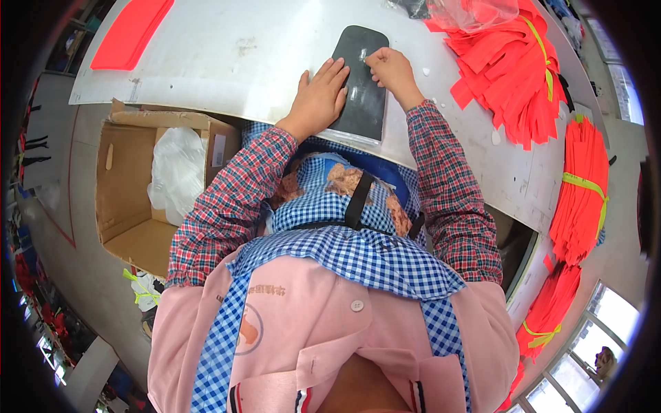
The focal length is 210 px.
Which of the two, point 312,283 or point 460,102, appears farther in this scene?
point 460,102

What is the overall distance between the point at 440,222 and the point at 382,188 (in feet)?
0.57

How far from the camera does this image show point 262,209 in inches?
13.66

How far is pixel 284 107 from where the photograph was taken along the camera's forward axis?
1.262ft

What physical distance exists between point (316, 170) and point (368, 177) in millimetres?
120

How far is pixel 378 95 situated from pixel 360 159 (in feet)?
0.57

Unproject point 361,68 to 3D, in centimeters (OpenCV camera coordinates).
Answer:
(6.0, -27.3, 34.3)

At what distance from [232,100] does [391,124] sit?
0.34 meters

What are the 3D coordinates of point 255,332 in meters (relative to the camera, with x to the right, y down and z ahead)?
(-0.056, 0.091, 0.131)

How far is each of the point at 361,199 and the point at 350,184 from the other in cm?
5.5

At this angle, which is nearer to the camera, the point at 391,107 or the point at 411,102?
the point at 411,102

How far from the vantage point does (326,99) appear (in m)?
0.32

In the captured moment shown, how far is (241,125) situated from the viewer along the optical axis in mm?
448

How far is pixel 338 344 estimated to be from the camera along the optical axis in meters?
0.13

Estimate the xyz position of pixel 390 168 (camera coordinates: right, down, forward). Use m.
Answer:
(0.141, -0.097, 0.483)

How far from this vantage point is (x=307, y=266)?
18.0cm

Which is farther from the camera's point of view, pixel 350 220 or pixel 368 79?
pixel 368 79

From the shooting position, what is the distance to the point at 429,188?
0.988ft

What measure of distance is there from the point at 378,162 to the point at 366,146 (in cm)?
9.1

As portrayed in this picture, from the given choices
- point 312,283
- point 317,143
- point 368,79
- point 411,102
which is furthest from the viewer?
point 317,143

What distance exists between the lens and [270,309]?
0.480ft

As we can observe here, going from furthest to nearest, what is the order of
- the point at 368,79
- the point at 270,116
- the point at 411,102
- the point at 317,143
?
the point at 317,143, the point at 270,116, the point at 368,79, the point at 411,102

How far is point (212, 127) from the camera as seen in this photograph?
0.30 meters
